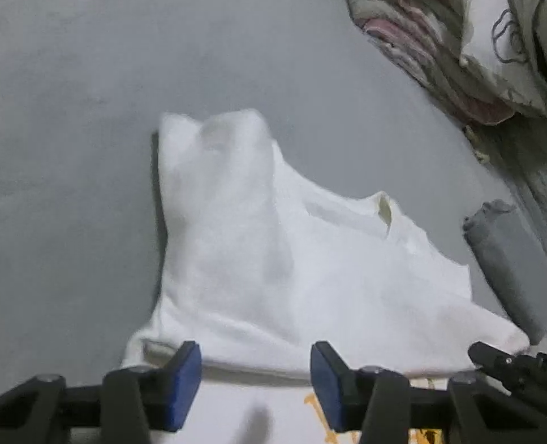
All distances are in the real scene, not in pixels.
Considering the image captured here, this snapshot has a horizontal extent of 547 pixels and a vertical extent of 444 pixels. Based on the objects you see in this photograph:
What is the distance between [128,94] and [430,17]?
0.839 m

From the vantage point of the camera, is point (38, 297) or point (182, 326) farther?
point (182, 326)

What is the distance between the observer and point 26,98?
0.633 ft

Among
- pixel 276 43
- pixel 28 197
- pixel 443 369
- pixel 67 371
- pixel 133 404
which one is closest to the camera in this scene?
pixel 133 404

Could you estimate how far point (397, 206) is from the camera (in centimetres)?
39.2

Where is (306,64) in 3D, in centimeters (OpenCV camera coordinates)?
(4.1, -19.0, 48.4)

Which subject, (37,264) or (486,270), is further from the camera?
(486,270)

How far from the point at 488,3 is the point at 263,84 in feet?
2.401

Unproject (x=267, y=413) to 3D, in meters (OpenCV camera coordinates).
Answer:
(-0.002, 0.090, 0.185)

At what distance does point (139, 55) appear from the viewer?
0.279m

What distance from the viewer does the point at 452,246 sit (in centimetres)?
47.9

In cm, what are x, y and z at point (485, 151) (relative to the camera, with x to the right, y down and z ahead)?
(52.4, -18.0, 94.7)

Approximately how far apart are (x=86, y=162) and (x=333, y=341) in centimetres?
16.4

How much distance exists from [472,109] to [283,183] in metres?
0.864

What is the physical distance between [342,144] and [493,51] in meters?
0.625

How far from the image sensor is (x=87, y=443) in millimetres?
129

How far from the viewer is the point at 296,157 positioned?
1.108 ft

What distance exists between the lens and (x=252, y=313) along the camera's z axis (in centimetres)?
19.4

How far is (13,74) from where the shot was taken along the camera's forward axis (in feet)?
0.639

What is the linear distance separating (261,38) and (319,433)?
15.69 inches

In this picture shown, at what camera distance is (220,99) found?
313 mm

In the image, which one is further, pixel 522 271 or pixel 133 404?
pixel 522 271

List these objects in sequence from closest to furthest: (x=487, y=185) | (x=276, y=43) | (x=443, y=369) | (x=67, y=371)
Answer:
(x=67, y=371)
(x=443, y=369)
(x=276, y=43)
(x=487, y=185)
